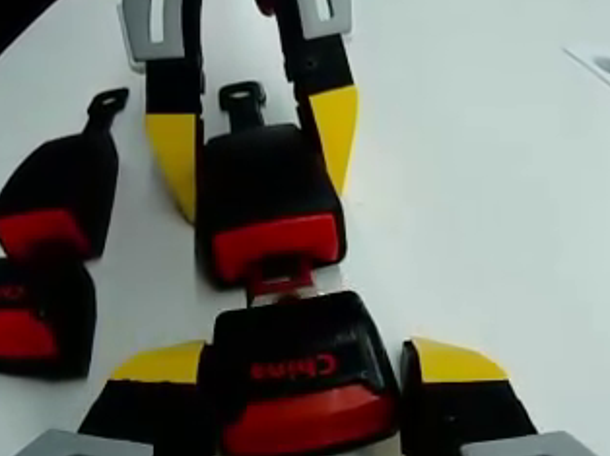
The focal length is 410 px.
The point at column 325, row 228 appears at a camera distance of 14 cm.
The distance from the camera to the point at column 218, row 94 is 24 cm.
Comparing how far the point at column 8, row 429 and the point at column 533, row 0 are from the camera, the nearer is the point at column 8, row 429.
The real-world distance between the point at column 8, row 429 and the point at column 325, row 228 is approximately 14 cm.
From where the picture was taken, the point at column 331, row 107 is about 17 cm away.
